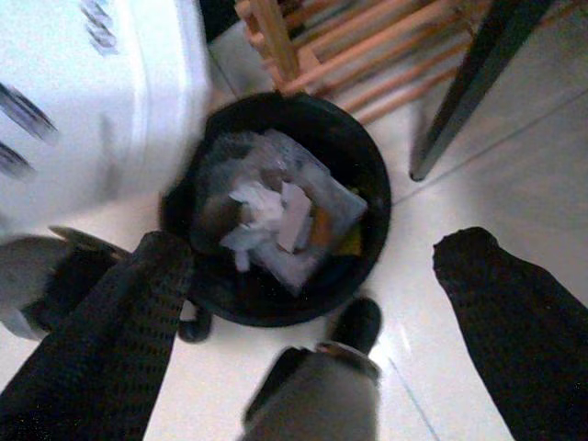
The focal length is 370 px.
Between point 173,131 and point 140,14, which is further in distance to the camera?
point 173,131

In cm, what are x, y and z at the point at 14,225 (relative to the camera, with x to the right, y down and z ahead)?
(-12.0, 0.4, 15.8)

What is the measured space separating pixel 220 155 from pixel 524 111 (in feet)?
1.561

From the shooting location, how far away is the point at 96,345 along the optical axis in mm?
60

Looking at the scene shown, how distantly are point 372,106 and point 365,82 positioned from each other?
45 millimetres

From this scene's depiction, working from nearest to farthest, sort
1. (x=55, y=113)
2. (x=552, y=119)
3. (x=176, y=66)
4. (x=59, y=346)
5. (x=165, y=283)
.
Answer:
1. (x=59, y=346)
2. (x=165, y=283)
3. (x=55, y=113)
4. (x=176, y=66)
5. (x=552, y=119)

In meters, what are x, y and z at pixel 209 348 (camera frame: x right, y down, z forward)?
(-0.144, 0.223, 0.629)

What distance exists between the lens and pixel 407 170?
0.597m

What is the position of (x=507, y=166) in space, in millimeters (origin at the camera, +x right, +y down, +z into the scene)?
(331, -78, 571)

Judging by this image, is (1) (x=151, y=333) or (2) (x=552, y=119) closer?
(1) (x=151, y=333)

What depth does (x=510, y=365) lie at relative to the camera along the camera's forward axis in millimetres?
71

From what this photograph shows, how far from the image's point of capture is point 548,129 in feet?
1.865

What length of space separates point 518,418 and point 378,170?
341 mm

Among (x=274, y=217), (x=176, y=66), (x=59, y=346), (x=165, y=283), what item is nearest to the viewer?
(x=59, y=346)

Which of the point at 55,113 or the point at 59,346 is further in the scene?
the point at 55,113

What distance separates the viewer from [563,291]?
0.227 feet

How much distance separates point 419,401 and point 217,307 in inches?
13.91

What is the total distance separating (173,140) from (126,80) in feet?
0.127

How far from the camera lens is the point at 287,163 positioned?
48.3 centimetres

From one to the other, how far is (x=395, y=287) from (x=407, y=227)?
96 millimetres

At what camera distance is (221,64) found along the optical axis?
0.679 metres

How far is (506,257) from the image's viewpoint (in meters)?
0.081

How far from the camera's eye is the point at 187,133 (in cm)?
18.5
